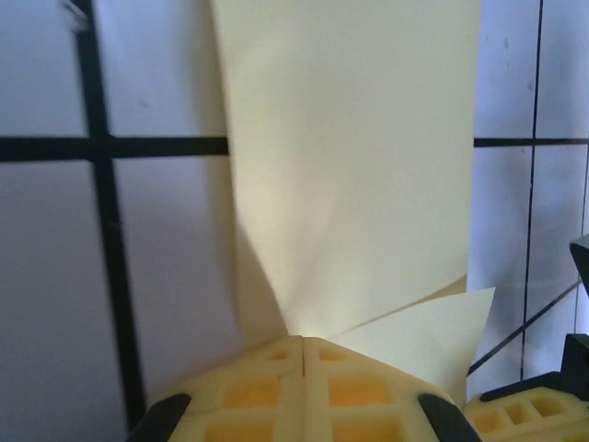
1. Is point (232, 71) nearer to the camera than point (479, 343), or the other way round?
point (232, 71)
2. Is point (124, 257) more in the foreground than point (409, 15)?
yes
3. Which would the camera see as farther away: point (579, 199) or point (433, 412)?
point (579, 199)
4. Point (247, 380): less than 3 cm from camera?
no
